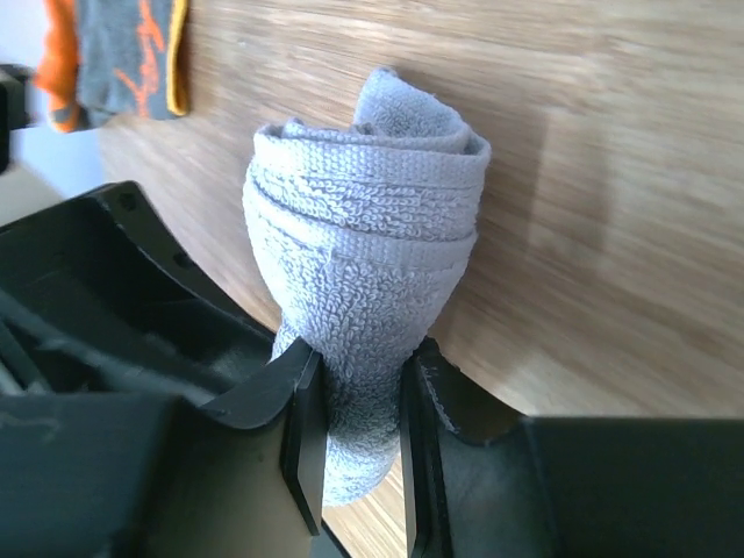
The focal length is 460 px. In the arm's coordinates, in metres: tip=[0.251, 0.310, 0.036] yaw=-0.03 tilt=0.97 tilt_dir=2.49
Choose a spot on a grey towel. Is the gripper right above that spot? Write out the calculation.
Grey towel: at (360, 214)
Going straight down, the gripper lands at: (419, 312)
Gap right in the picture ~ 0.030 m, after correcting for the viewing angle (in raw pixels, the point is left of the landing spot)
Gap up in the picture ~ 0.049 m
Picture right, in the arm's axes = (cos(yaw), sin(yaw)) = (cos(-0.03), sin(-0.03)) = (1.000, -0.030)
Picture up, in the arm's axes = (-sin(yaw), cos(yaw)) = (0.030, 1.000)
Move = gap right * picture right + gap up * picture up = 0.030 * (1.000, -0.030) + 0.049 * (0.030, 1.000) = (0.031, 0.048) m
New position = tip + move = (0.251, 0.310) + (0.031, 0.048) = (0.282, 0.358) m
Distance to move = sqrt(0.031**2 + 0.048**2) = 0.057 m
Lined up (within 0.02 m)? 0.057 >= 0.02, so no
